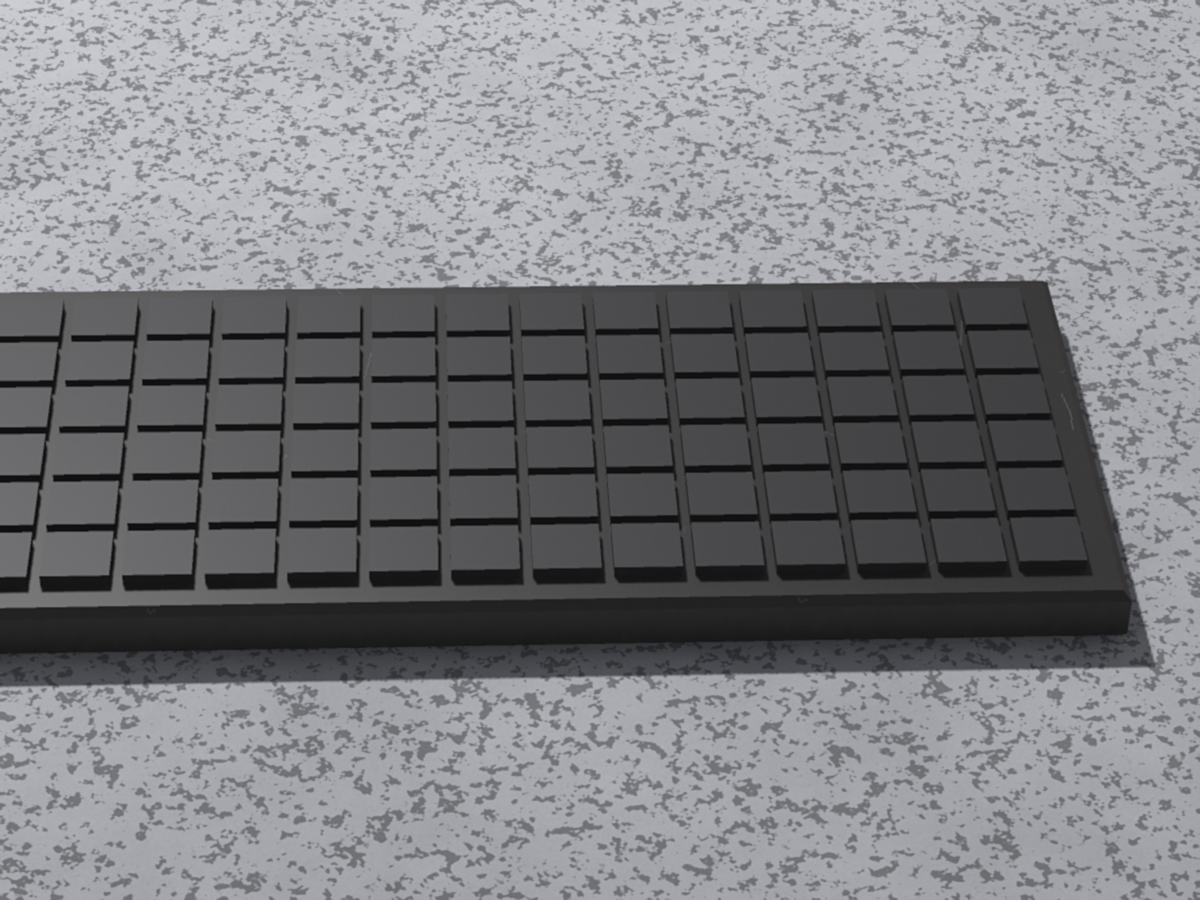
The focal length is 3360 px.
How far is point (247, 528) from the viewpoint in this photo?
0.795 metres

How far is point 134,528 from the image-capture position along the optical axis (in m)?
0.793

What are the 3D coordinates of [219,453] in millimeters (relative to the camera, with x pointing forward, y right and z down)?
(814, -92, 1)

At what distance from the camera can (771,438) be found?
32.38 inches

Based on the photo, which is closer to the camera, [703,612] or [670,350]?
[703,612]

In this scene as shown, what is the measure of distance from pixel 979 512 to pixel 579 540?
9.6 cm

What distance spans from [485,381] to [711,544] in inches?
3.37

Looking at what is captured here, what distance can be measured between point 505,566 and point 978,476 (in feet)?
0.391

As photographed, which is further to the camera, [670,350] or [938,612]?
[670,350]

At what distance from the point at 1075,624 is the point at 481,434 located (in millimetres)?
151

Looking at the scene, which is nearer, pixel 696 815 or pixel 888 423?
pixel 696 815

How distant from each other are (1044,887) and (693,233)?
25.9 cm

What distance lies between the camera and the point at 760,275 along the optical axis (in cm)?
90.8

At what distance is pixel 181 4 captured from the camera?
3.330ft

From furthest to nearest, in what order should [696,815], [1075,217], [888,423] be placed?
1. [1075,217]
2. [888,423]
3. [696,815]

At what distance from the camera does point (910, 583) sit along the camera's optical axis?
0.785 m

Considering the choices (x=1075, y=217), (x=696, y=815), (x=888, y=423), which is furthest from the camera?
(x=1075, y=217)

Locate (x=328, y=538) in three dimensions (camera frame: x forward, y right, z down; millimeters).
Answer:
(789, -64, 21)

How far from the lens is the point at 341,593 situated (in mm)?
778

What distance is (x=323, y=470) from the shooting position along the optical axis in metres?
0.809

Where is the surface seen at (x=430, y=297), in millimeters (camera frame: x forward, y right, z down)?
(867, -44, -39)

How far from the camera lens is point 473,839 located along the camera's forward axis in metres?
0.735

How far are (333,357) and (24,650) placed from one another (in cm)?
11.8
